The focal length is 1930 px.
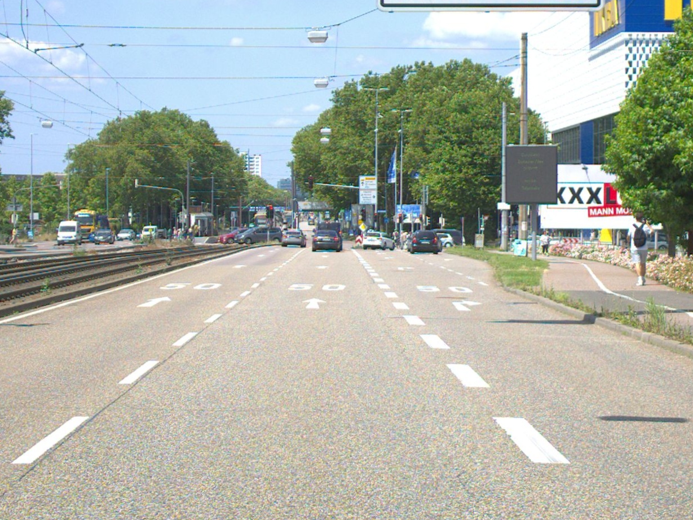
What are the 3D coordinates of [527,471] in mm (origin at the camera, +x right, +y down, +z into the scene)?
(1161, 1345, 12404)

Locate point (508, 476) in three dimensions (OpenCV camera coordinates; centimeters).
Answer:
(101, 134, 1202)

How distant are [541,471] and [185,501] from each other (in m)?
2.68

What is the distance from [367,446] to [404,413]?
257 centimetres

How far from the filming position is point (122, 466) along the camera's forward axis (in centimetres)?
1237

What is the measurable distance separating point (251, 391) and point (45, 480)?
6.40m

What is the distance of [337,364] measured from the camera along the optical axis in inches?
847

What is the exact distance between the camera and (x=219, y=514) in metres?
10.4

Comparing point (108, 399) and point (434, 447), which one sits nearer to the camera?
point (434, 447)

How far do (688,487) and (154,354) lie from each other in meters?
11.9

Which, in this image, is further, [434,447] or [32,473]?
[434,447]

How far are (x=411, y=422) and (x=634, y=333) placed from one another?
1428cm

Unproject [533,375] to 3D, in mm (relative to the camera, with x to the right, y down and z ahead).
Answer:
(1975, 1214, 20388)

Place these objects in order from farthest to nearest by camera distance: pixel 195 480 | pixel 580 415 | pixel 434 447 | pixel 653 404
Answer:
1. pixel 653 404
2. pixel 580 415
3. pixel 434 447
4. pixel 195 480

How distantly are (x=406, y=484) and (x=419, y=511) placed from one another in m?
1.05

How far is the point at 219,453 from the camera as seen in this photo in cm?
1312

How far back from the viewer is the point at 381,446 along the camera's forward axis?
44.8 feet

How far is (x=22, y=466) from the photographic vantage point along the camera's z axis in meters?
12.4

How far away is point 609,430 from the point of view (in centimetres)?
1513

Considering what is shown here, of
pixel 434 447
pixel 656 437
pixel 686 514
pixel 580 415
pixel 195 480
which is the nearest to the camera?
pixel 686 514

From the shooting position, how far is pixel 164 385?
1845 cm

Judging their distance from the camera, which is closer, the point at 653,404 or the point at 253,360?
the point at 653,404

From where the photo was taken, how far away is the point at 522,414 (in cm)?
1623
